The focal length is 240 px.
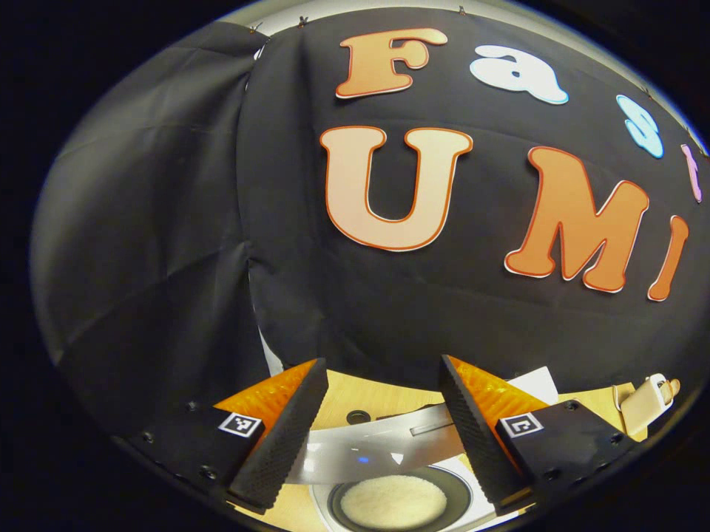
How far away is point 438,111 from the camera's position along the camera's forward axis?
1.048 feet

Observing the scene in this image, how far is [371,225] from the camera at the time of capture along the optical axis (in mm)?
432

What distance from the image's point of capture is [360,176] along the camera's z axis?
1.343ft

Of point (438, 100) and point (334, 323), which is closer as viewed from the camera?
point (438, 100)

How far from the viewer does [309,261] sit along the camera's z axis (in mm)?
586

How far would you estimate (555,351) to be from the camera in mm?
367

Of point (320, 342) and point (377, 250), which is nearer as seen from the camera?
point (377, 250)

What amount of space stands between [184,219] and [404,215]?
500 millimetres

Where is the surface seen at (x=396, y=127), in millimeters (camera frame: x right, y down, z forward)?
(67, -288, 357)

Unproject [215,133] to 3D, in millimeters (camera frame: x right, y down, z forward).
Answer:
(-386, -395, 451)

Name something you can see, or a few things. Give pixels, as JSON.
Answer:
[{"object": "raised lid", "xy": [380, 446]}]

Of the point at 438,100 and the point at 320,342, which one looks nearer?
the point at 438,100

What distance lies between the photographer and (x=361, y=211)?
1.412ft

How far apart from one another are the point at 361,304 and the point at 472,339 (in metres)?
0.258

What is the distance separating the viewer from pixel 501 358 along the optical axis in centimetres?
42.2

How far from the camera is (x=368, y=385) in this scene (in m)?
0.541

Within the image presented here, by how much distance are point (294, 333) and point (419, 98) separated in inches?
30.91

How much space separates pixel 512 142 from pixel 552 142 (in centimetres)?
9.1
